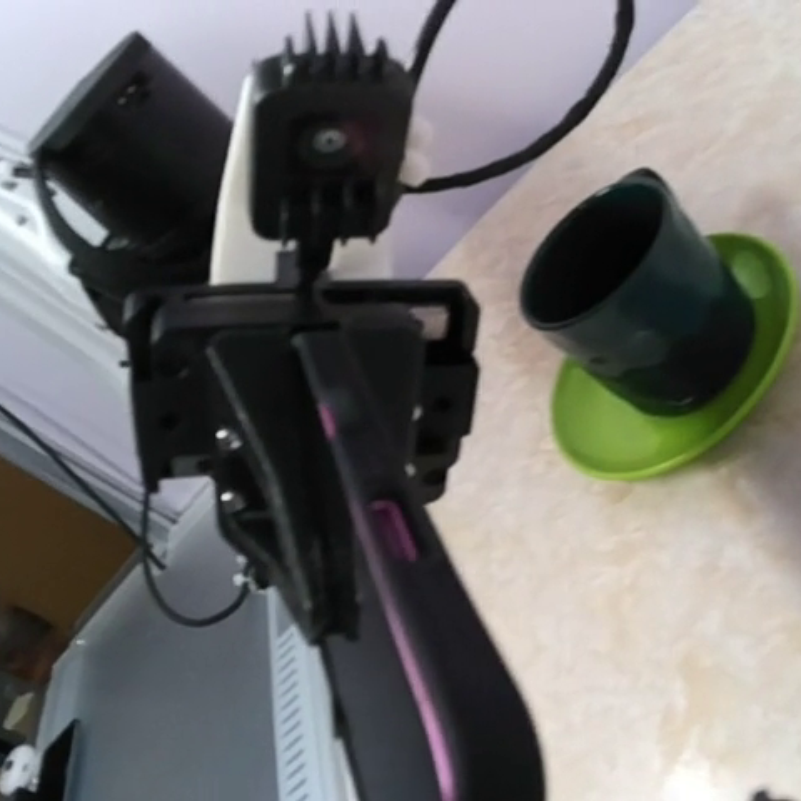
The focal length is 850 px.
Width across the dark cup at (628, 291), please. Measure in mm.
82 millimeters
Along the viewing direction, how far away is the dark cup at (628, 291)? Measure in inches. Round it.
14 inches
